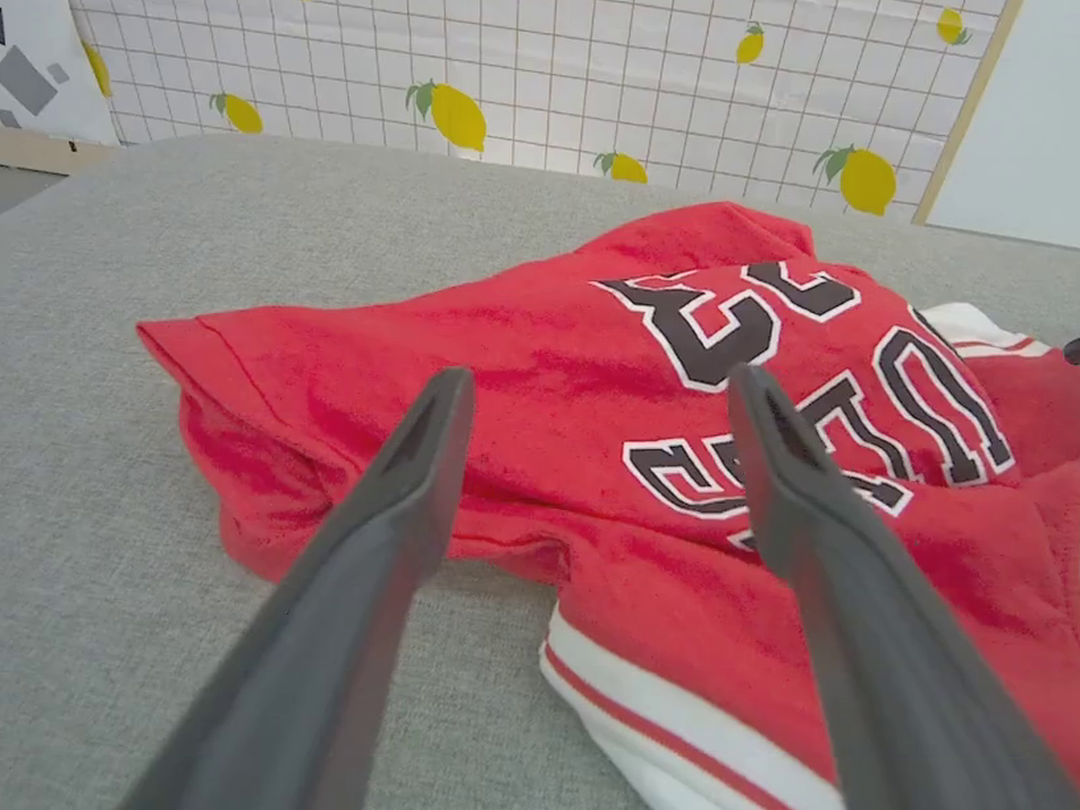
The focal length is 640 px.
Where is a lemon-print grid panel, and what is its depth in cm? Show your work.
Position in the image: (525, 24)
Opposite edges: (101, 54), (996, 54)
Size in the image = 996 - 101 = 895 px
Real size ~ 122.8 cm
Depth = focal length * real size / size in the image = 640 * 122.8 / 895 = 87.8 cm
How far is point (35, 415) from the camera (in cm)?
22.1
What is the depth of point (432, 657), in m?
0.17
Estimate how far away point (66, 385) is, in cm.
23.4
